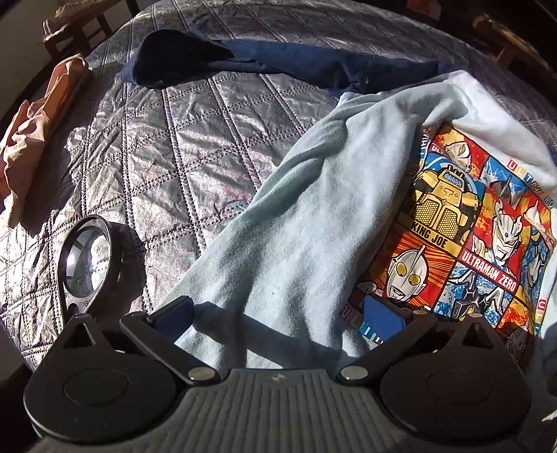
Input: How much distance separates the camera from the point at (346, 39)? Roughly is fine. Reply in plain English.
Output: Its depth is about 247 millimeters.
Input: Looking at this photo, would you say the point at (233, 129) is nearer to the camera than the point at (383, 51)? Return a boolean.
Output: True
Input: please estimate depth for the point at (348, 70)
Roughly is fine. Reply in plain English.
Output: Estimated at 182 millimeters.
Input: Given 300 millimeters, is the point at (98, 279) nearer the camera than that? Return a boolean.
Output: True
